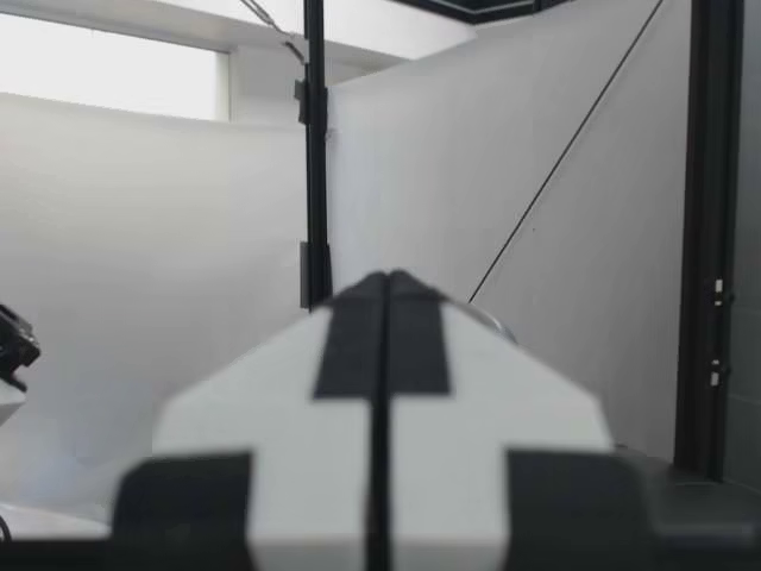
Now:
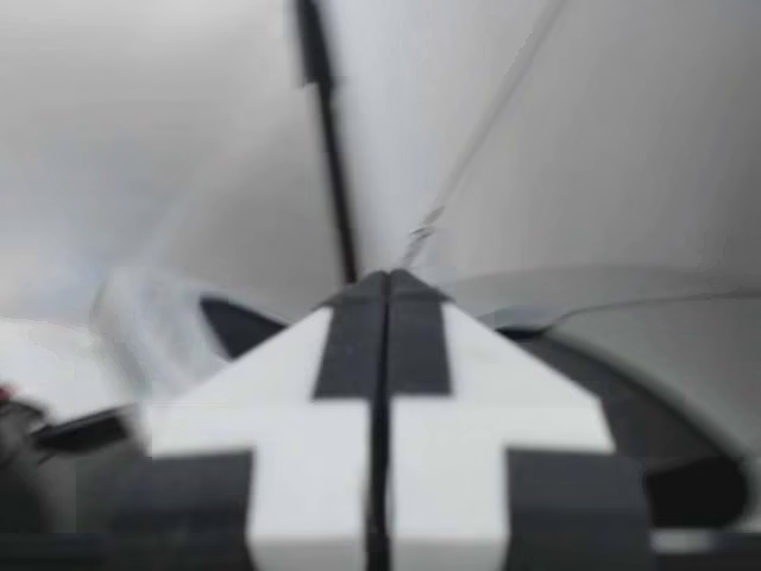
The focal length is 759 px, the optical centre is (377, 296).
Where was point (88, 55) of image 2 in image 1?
[120, 274]
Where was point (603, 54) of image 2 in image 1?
[519, 293]
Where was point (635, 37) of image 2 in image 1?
[539, 283]
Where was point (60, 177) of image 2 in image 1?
[72, 373]
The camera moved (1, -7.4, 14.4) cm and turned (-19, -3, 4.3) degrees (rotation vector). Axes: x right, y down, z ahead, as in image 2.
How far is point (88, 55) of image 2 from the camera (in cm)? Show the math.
Match in image 1: (120, 274)
Lens distortion: small
Without the rotation = (120, 274) rotated by (19, 3, -4.3) degrees = (138, 32)
Parallax in x = 138 - 88 = 50 px
Pixels from centre = 138 - 377 = -239 px
Depth = (focal length × move right - pixels from centre × move ahead) / parallax = (759 × 1 - (-239) × 14.4) / 50 = (759 - (-3441.6)) / 50 = 4200.6 / 50 = 84.0 cm
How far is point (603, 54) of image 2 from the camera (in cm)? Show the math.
Match in image 1: (519, 293)
Lens distortion: small
Without the rotation = (519, 293) rotated by (19, 3, -4.3) degrees = (560, 16)
Parallax in x = 560 - 603 = -43 px
Pixels from centre = 560 - 377 = 183 px
Depth = (focal length × move right - pixels from centre × move ahead) / parallax = (759 × 1 - 183 × 14.4) / (-43) = (759 - 2635.2) / (-43) = -1876.2 / (-43) = 43.6 cm
